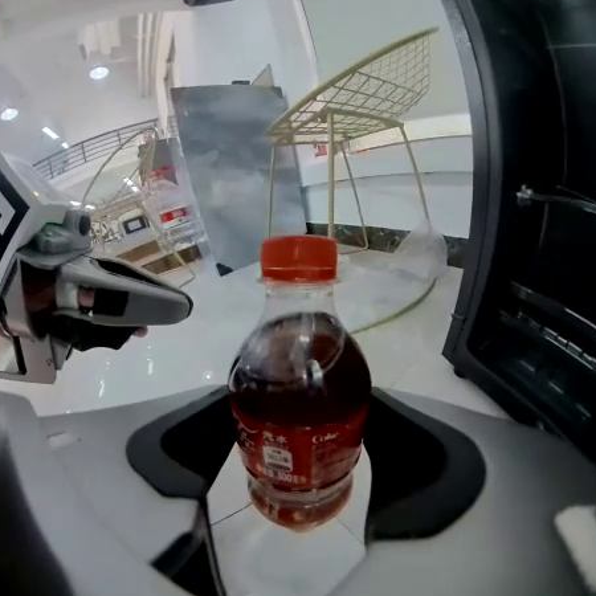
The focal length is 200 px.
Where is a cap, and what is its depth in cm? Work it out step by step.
Pixel: (289, 257)
Edges: (261, 258), (337, 258)
Span in the image = 337 - 261 = 76 px
Physical span ≈ 3.4 cm
Depth = focal length * physical span / span in the image = 200 * 3.4 / 76 = 8.9 cm
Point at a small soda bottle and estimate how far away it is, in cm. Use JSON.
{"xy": [298, 378], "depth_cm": 7.5}
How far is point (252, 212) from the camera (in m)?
0.85
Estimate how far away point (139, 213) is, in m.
1.72
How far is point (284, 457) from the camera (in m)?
0.07
